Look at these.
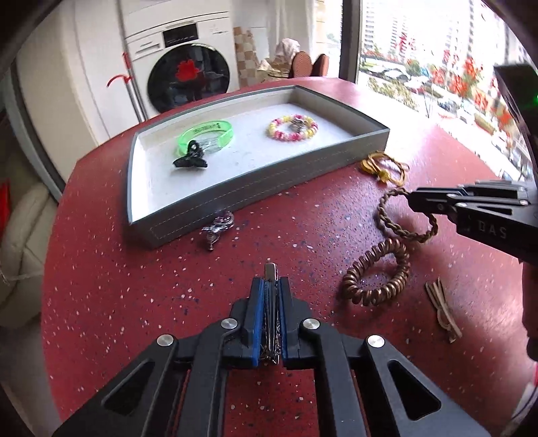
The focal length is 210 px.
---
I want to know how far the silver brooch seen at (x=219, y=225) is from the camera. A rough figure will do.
Estimated at 158 mm.

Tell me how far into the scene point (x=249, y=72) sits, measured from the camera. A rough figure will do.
Estimated at 1078 mm.

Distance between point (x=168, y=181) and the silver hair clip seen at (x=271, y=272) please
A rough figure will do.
Straight line: 164 mm.

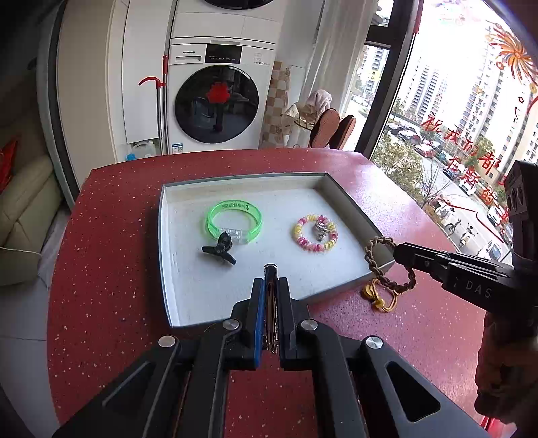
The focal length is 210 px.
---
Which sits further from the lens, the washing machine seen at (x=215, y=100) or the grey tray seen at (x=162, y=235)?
The washing machine.

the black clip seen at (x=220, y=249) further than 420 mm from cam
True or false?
False

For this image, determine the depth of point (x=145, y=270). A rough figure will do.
Around 214 mm.

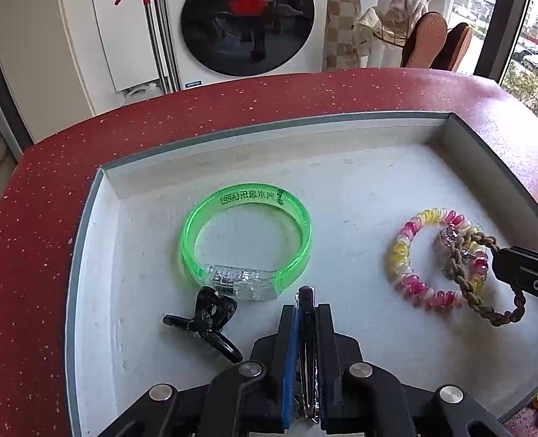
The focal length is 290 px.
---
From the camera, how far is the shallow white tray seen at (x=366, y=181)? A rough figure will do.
About 197 mm from the camera.

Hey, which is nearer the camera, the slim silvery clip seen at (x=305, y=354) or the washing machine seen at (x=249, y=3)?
The slim silvery clip, it seems.

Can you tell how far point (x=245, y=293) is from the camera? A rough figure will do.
About 143 mm from the camera.

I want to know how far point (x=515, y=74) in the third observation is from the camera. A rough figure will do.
I'd estimate 2807 mm.

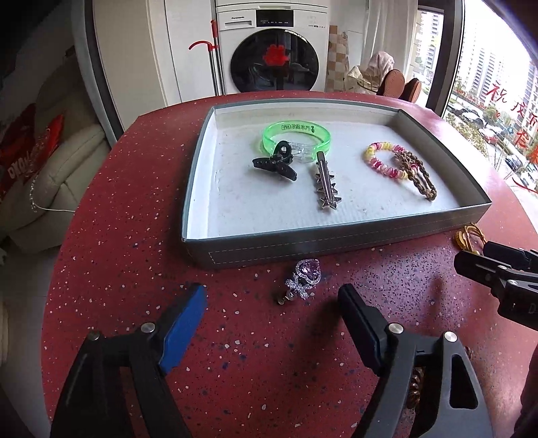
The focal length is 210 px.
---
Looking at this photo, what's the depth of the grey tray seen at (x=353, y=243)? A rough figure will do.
The grey tray seen at (x=353, y=243) sits about 130 mm away.

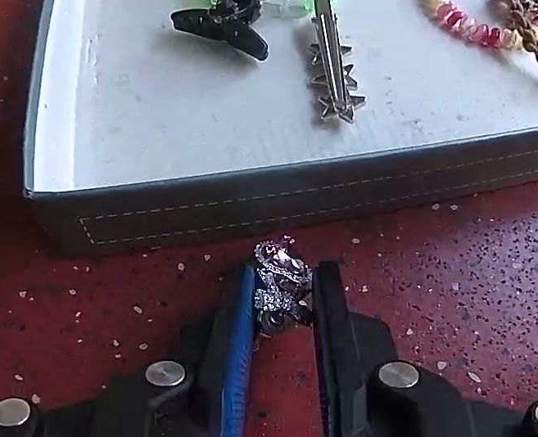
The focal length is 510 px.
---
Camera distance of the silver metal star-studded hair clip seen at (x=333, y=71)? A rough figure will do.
It's 183 mm away.

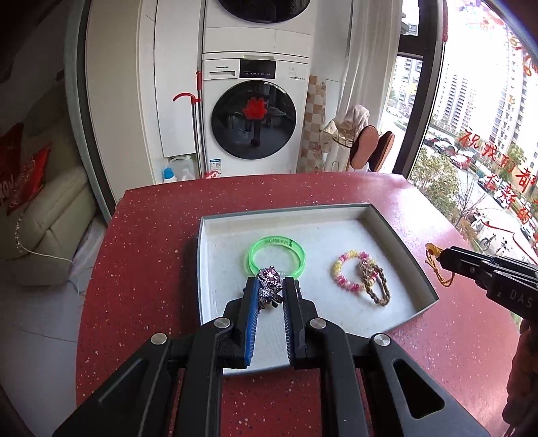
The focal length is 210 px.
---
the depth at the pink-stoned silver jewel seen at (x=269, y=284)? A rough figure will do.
Somewhere near 125 mm.

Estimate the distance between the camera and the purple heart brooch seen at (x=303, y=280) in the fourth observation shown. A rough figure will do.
Around 127 mm.

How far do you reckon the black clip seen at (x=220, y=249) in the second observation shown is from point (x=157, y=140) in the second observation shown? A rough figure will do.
Roughly 1164 mm.

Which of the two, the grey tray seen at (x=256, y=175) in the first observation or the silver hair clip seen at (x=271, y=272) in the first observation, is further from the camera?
The more distant is the grey tray.

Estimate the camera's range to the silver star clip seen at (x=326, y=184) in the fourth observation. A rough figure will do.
About 166 mm from the camera.

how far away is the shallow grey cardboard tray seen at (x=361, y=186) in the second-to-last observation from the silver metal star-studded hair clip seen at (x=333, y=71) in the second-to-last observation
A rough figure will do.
Somewhere around 59 mm.

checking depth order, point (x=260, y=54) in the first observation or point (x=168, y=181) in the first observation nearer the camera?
Point (x=168, y=181) in the first observation sits closer.

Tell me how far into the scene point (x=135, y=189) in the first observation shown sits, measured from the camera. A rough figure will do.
167 mm, roughly.

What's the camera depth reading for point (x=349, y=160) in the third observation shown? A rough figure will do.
Its depth is about 213 mm.

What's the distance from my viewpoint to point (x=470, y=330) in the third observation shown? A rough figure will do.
122 mm or so.

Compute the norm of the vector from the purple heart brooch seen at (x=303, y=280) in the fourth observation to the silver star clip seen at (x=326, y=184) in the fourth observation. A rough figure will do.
approx 84 mm

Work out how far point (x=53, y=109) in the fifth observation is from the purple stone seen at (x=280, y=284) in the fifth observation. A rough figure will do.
It's about 94 mm.

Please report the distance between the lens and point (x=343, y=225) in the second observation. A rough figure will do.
Somewhere near 325 mm.

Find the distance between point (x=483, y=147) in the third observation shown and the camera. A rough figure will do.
About 181 mm.

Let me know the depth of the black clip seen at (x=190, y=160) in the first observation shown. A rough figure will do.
The camera is 206 mm from the black clip seen at (x=190, y=160) in the first observation shown.

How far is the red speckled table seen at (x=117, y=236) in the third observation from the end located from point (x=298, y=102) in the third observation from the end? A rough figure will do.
~265 mm

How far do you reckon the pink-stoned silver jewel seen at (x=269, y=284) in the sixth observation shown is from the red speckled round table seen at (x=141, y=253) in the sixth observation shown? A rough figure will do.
That's roughly 249 mm.

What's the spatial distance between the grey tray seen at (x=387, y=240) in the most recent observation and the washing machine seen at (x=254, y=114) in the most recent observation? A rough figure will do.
They're about 1031 mm apart.

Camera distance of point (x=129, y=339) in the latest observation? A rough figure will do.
178 mm from the camera.

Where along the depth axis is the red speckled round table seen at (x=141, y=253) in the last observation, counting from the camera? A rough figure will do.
Close to 275 mm.

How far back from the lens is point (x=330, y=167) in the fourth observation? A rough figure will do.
I'd say 191 mm.

